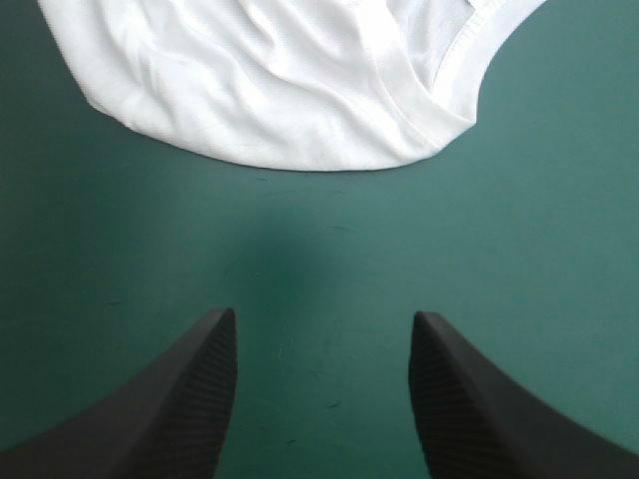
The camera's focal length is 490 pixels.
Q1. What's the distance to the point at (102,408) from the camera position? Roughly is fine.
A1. Approx. 8cm.

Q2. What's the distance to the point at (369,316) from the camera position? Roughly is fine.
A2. Approx. 30cm.

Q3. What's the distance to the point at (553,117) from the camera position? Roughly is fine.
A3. Approx. 31cm.

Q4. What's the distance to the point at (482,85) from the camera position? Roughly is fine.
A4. Approx. 31cm.

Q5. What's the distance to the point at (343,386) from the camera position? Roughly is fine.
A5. Approx. 29cm.

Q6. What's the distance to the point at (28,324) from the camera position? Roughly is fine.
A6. Approx. 28cm.

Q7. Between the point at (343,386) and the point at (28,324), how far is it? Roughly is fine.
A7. Approx. 18cm.

